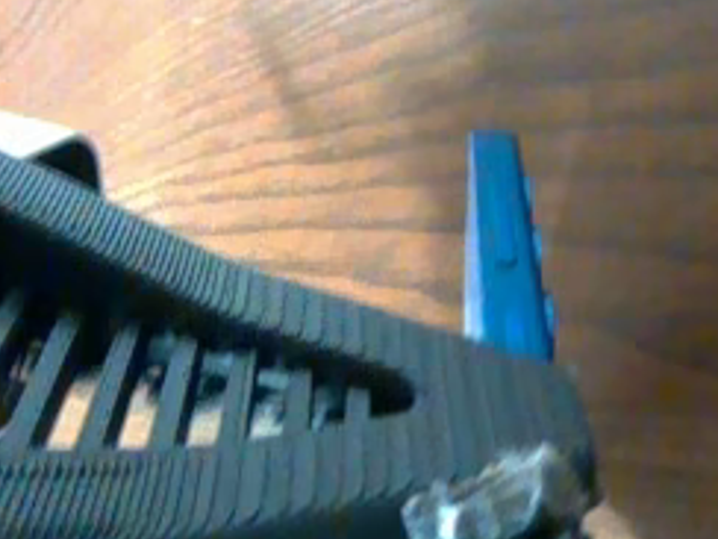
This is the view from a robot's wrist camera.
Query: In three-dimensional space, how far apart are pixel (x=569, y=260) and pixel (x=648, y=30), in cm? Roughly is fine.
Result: 5 cm
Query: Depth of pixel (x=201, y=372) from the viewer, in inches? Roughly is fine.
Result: 3 in
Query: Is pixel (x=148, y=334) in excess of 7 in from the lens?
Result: no
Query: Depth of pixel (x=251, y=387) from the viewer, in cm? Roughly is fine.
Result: 8 cm
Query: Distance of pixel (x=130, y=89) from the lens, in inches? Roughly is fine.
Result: 18 in
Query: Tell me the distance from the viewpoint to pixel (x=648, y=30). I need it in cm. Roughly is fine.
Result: 17 cm
